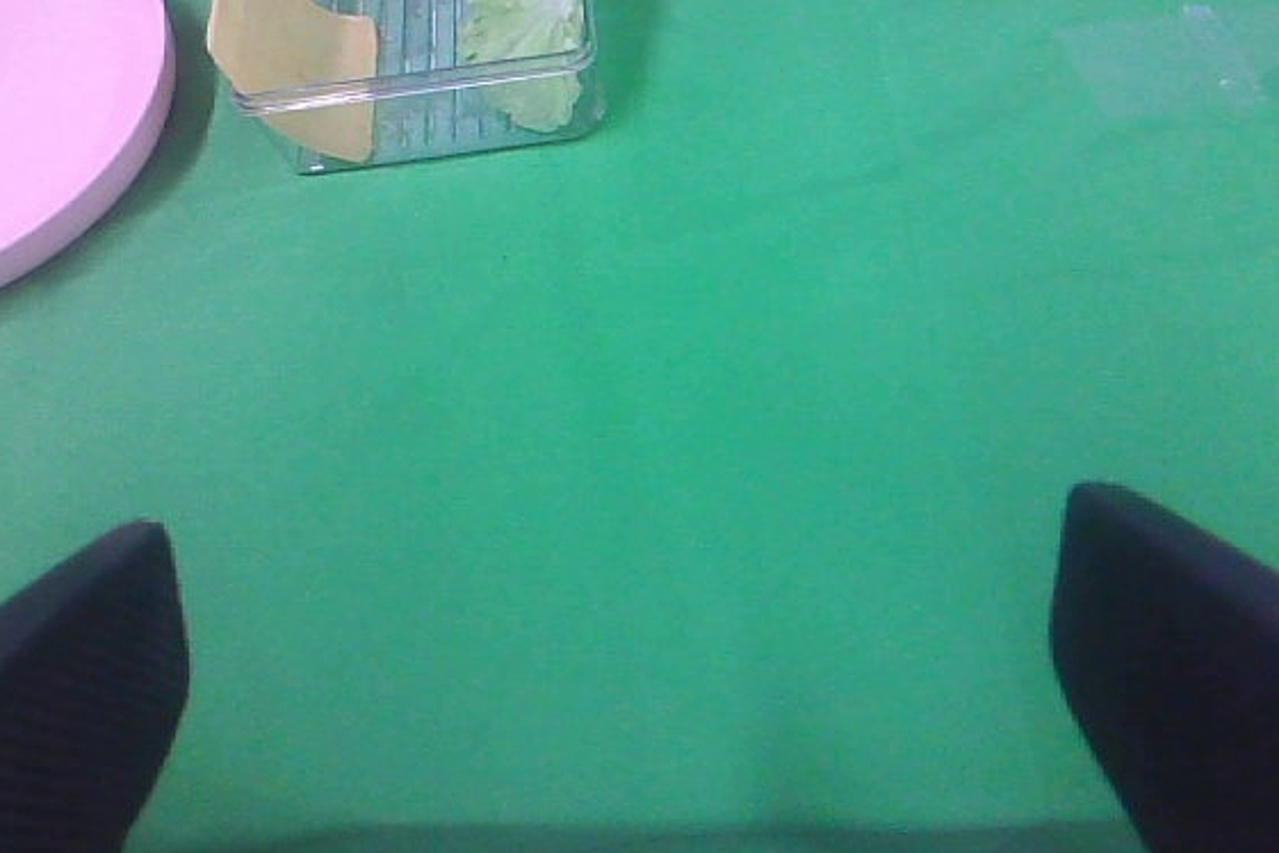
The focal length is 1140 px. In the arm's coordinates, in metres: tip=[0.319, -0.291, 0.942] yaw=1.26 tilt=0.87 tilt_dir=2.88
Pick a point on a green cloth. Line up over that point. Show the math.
Green cloth: at (609, 477)
Where the gripper would land: (629, 789)
Error right in the picture ≈ -0.004 m
Error up in the picture ≈ 0.089 m
Picture right, in the arm's axes = (cos(yaw), sin(yaw)) = (cos(1.26), sin(1.26)) = (0.306, 0.952)
Picture up, in the arm's axes = (-sin(yaw), cos(yaw)) = (-0.952, 0.306)
Move = error right · picture right + error up · picture up = -0.004 · (0.306, 0.952) + 0.089 · (-0.952, 0.306) = (-0.086, 0.023) m
Target = tip + move = (0.319, -0.291) + (-0.086, 0.023) = (0.233, -0.268) m
Length of the move = √((-0.086)² + 0.023²) = 0.089 m
Already lined up (within 0.02 m)? 0.089 ≥ 0.02, so no
